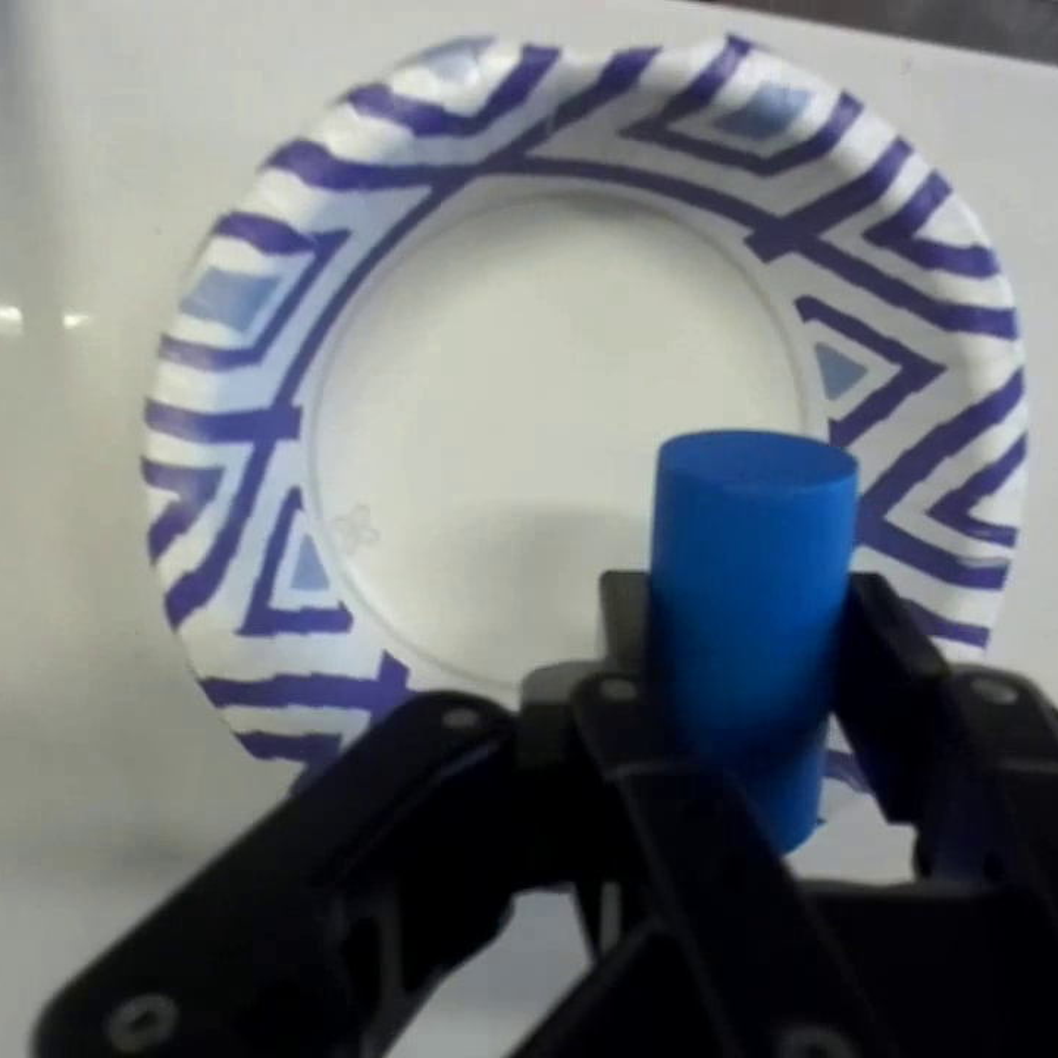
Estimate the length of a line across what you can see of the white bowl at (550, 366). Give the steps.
Real size ≈ 14.2 cm
Opposite edges: (145, 443), (1012, 297)
Size in the image = √((1012 − 145)² + (443 − 297)²) = 879 px
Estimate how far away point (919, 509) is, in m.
0.199
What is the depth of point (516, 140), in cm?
17.3
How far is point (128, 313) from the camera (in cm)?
19.5
